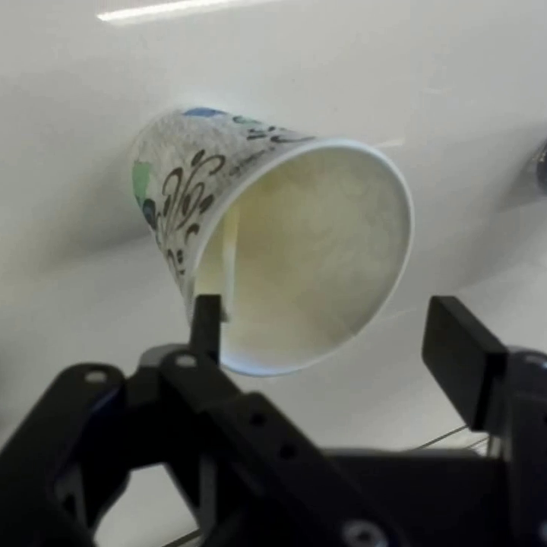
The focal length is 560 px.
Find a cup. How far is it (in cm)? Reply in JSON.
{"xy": [274, 203], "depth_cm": 25.0}
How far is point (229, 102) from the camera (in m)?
0.270
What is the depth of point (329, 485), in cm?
7.7
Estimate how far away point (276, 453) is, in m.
0.086
